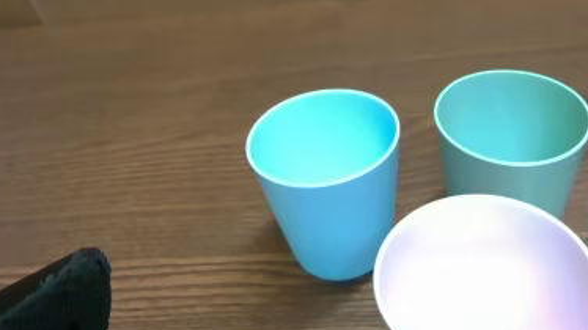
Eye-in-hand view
To be horizontally centred in the photo, the pink cup at (486,274) would need to move left.
Toward the blue cup at (323,139), the pink cup at (486,274) must move in the image in this vertical direction: up.
Along the image's vertical axis, the pink cup at (486,274) is displaced from the green cup at (514,121) in this direction: down.
In the frame, the blue cup at (323,139) relative to the pink cup at (486,274) is on the left.
